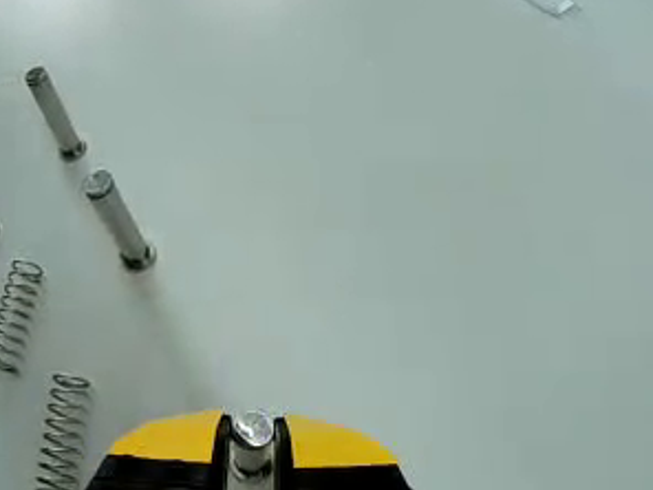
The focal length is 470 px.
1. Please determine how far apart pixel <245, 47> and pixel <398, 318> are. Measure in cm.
19.6
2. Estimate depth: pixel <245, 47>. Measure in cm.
28.0
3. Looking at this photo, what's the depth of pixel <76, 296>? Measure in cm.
18.9
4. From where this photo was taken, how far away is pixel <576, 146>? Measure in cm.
25.8
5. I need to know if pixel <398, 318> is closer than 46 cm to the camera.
Yes.
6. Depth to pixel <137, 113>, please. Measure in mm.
247
